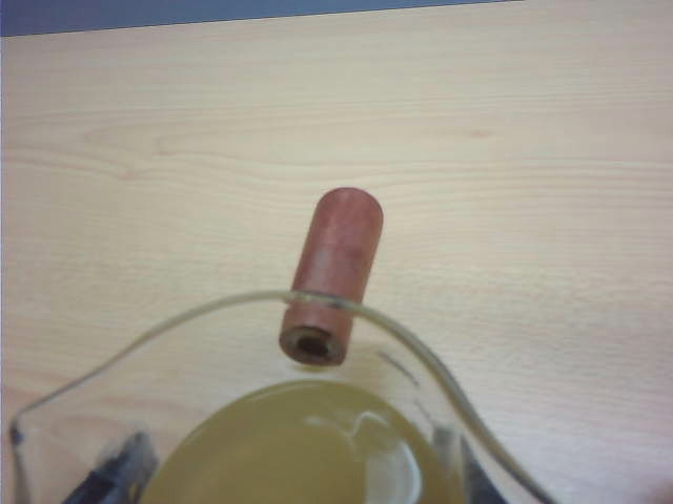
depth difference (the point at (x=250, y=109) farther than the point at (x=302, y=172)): 55 mm
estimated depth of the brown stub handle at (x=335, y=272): 101 mm
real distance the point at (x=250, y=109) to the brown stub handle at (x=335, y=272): 197 mm
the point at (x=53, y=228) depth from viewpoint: 209 mm
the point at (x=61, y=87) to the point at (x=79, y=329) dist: 251 mm
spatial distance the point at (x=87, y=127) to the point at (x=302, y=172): 150 mm
